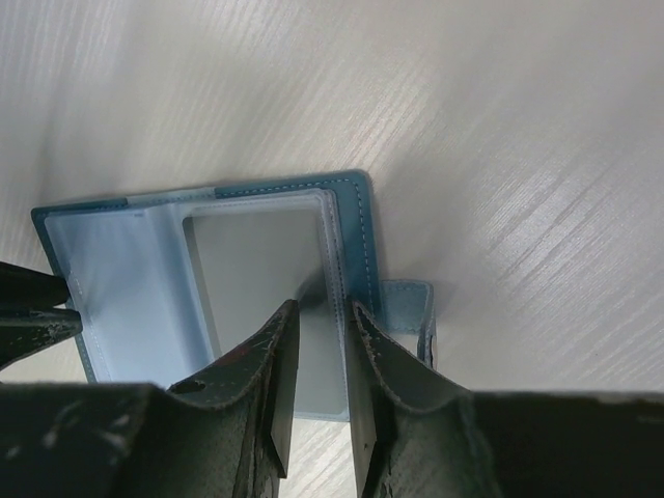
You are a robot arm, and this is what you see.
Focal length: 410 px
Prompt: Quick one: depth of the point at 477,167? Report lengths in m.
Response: Close to 0.127 meters.

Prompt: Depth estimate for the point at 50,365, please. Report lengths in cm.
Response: It's about 22.4 centimeters away.

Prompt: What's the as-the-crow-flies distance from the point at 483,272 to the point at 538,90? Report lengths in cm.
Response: I get 5.8 centimeters.

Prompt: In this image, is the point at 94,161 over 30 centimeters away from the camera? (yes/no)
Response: no

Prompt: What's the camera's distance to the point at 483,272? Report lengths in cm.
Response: It's 13.7 centimeters away.

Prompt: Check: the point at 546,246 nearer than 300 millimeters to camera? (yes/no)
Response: yes

